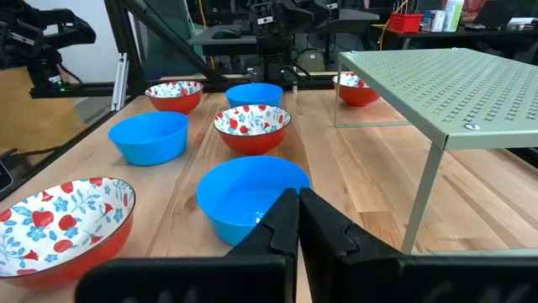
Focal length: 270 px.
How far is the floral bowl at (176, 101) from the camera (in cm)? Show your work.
Real size ≈ 9.9 cm
Edges: (150, 97), (200, 97)
Apparent size = 200 - 150 = 50 px
Distance = focal length × real size / apparent size = 270 × 9.9 / 50 = 53.5 cm
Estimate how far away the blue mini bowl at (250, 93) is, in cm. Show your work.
Real size ≈ 11.8 cm
Edges: (226, 95), (282, 94)
Apparent size = √((282 - 226)² + (95 - 94)²) = 56 px
Distance = focal length × real size / apparent size = 270 × 11.8 / 56 = 56.9 cm
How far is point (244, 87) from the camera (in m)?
0.61
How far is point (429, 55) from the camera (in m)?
0.42
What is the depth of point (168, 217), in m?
0.32
